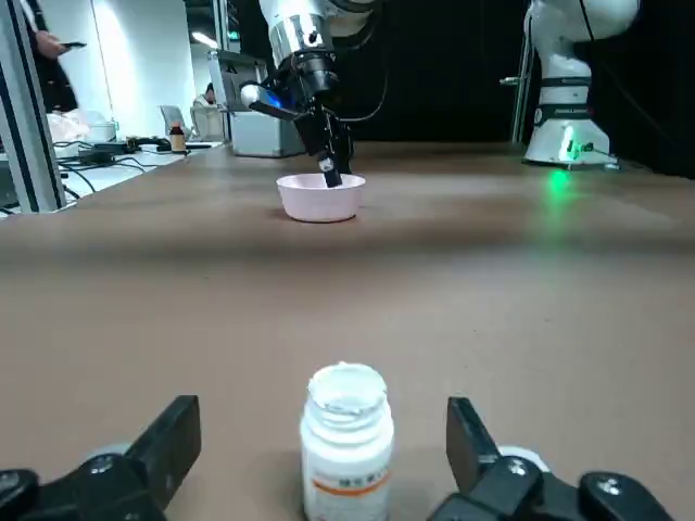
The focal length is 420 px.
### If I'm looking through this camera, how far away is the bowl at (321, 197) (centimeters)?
Looks like 52.4 cm.

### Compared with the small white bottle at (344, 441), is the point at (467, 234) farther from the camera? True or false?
true

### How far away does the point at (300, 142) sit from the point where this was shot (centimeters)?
125.0 cm, roughly.

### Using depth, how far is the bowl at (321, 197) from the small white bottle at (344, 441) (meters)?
Roughly 0.412 m in a straight line.

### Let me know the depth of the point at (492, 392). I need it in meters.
0.227 m.

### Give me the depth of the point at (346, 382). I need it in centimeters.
15.2 cm from the camera.

